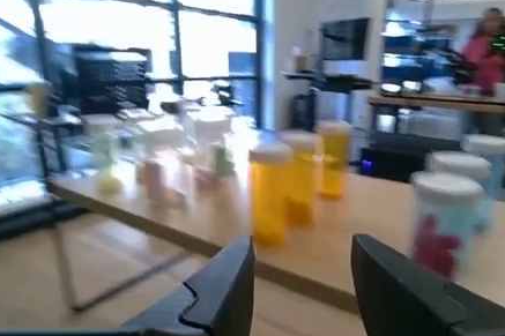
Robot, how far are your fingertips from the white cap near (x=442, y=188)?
2.8 in
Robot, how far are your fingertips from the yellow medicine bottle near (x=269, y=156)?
4.3 in
